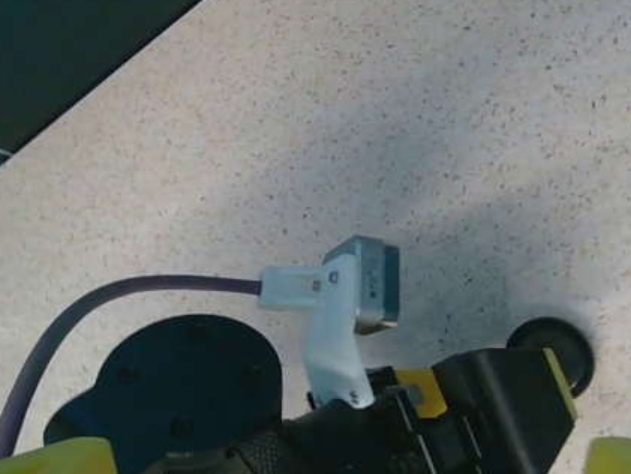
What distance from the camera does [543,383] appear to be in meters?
0.24

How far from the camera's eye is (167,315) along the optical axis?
0.50 metres

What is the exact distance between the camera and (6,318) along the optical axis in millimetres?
615

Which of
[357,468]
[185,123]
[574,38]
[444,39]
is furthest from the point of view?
[185,123]

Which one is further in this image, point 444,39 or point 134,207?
point 134,207

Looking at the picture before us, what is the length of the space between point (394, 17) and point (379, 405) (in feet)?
1.00

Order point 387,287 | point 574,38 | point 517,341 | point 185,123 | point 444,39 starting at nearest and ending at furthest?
point 387,287
point 517,341
point 574,38
point 444,39
point 185,123

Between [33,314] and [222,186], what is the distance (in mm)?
256

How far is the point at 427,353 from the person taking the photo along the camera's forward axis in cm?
37.7

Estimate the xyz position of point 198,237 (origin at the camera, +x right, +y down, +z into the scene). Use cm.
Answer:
(-9.8, 0.1, 49.8)

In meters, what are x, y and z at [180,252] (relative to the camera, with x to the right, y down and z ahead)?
(-0.115, 0.014, 0.506)

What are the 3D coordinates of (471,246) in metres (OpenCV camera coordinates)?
(0.101, 0.006, 0.376)

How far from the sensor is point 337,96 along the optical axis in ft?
1.48

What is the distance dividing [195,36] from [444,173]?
0.940 feet

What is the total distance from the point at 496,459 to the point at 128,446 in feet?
0.46

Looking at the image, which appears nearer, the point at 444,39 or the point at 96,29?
the point at 444,39

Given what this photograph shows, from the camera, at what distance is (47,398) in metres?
0.56

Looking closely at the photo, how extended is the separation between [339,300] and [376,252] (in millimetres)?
28

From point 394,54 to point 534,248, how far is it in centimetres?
17.8

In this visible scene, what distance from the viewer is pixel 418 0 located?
0.43 metres

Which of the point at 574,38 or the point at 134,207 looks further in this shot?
the point at 134,207

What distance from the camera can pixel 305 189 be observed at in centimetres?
45.1

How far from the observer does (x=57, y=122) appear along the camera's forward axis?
0.63 m
